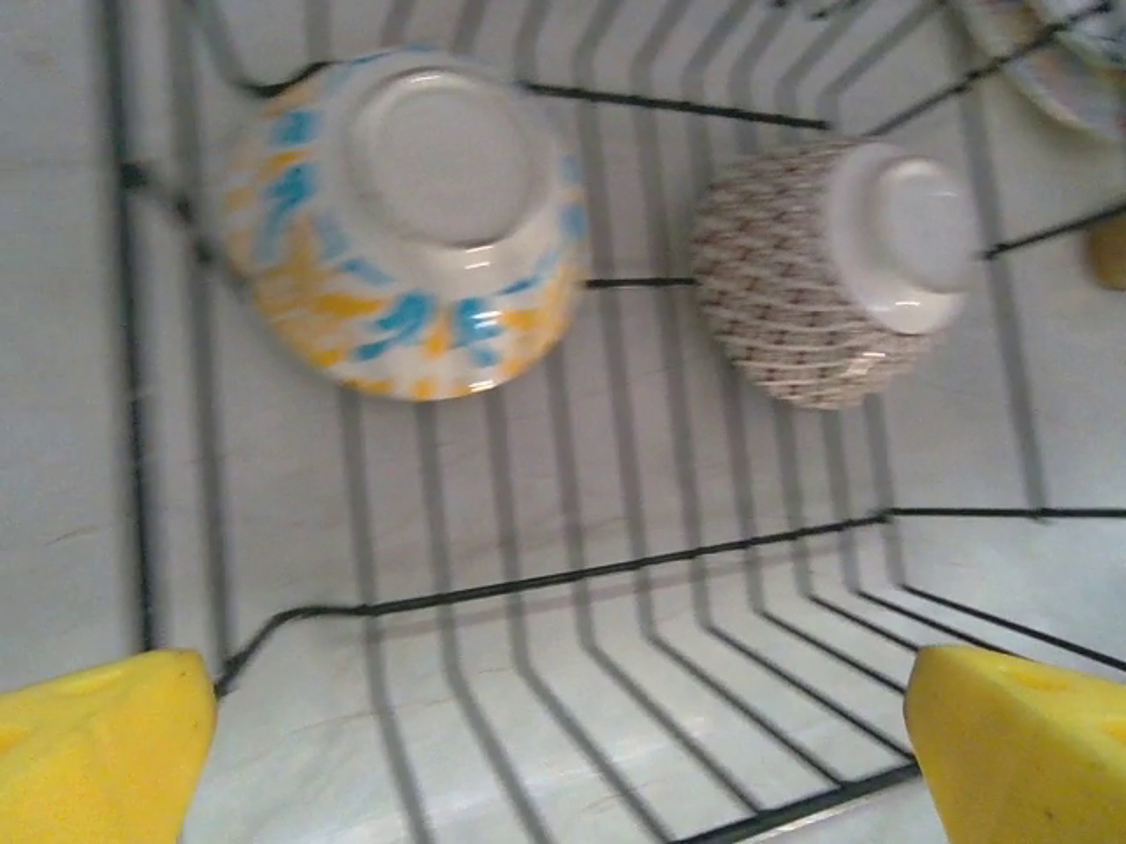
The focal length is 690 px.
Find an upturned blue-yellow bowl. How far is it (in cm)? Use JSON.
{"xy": [409, 218], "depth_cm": 18.5}
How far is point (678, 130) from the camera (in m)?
0.32
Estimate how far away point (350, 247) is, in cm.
18.8
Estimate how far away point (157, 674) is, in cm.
8.2
